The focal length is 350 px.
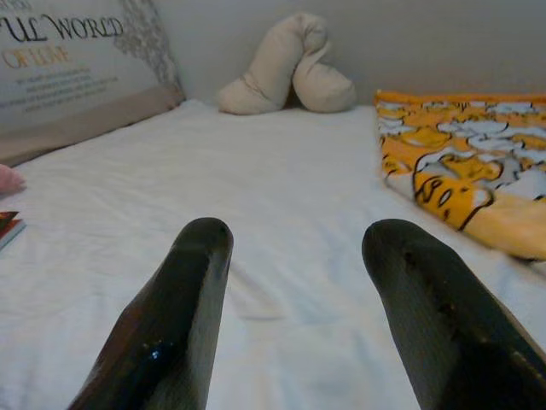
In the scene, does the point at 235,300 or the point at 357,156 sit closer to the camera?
the point at 235,300

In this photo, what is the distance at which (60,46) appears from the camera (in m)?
0.92

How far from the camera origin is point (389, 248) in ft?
0.29

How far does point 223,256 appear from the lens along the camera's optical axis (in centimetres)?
9.8

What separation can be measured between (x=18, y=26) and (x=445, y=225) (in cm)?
102.1

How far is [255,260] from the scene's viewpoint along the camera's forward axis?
0.42m

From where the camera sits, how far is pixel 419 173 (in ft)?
1.76

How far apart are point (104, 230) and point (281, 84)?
822 mm

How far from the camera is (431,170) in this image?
1.994 feet

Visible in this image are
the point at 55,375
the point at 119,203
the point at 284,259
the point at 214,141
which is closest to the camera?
the point at 55,375

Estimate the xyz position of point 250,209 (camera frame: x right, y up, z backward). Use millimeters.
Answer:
(-34, -11, -545)

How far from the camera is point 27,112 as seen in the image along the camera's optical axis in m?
0.84

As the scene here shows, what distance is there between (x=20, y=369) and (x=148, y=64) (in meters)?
1.13

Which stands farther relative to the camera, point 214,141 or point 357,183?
point 214,141

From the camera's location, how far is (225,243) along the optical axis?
9.9cm

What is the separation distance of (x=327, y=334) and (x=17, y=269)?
15.41 inches

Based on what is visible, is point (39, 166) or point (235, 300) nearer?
point (235, 300)

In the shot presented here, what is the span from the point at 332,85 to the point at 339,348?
939mm

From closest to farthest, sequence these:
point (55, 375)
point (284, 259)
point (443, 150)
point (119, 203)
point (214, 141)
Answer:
point (55, 375)
point (284, 259)
point (119, 203)
point (443, 150)
point (214, 141)

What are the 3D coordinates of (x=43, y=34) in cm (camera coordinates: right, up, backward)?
(-58.1, 42.6, -88.2)

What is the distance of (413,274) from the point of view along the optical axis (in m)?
0.08

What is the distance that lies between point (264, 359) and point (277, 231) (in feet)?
0.69

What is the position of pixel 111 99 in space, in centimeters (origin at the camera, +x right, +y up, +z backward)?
(-48.2, 30.9, -104.0)
